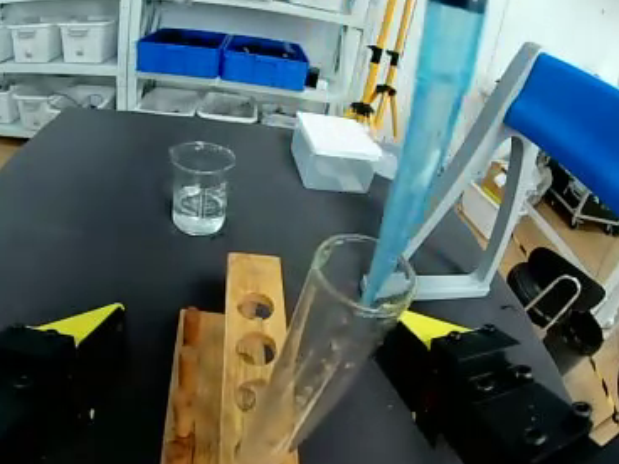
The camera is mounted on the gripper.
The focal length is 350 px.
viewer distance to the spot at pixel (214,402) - 20.4 centimetres.
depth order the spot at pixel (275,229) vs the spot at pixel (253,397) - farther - The spot at pixel (275,229).
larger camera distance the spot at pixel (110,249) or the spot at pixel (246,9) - The spot at pixel (246,9).
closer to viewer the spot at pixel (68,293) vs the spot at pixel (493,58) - The spot at pixel (68,293).
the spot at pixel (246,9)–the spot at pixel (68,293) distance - 210.2 centimetres.
